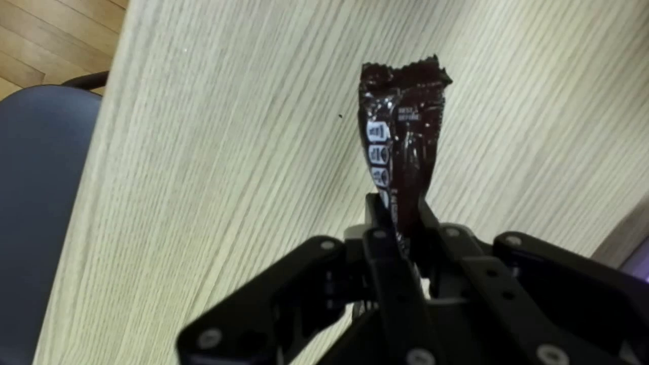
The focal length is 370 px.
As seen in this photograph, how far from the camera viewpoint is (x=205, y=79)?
0.23 m

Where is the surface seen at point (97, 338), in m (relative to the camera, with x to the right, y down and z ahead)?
(-0.174, 0.118, 0.283)

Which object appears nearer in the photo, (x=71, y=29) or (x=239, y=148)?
(x=239, y=148)

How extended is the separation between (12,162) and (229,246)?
1.491 feet

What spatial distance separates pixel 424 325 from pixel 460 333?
0.047 ft

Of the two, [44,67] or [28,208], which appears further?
[44,67]

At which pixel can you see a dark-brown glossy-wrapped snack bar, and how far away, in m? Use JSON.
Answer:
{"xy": [405, 137], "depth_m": 0.130}

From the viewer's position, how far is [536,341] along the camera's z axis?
7.4 centimetres

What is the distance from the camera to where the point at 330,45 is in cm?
22.5

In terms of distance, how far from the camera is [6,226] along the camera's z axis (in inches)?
21.31

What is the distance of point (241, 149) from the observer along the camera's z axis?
0.24 meters

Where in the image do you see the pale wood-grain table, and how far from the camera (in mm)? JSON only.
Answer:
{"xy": [228, 127], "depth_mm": 239}

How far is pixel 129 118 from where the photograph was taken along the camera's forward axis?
9.38 inches

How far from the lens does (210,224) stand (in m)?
0.26

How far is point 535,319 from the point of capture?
0.08 m

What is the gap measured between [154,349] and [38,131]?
0.39m

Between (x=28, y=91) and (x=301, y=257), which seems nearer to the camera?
(x=301, y=257)

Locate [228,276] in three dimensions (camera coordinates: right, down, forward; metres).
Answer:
(-0.071, 0.067, 0.266)
